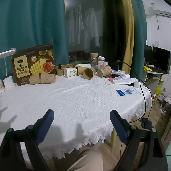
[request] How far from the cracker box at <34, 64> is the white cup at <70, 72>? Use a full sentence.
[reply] The white cup at <70, 72> and the cracker box at <34, 64> are 267 mm apart.
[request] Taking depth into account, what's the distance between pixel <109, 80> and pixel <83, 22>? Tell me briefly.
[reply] Straight-line distance, pixel <109, 80> to pixel <83, 22>: 1148 mm.
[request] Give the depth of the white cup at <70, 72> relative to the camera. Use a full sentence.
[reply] The range from the camera to the white cup at <70, 72> is 549 mm.
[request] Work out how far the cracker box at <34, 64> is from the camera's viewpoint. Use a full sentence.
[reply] In this image, the depth of the cracker box at <34, 64> is roughly 468 mm.
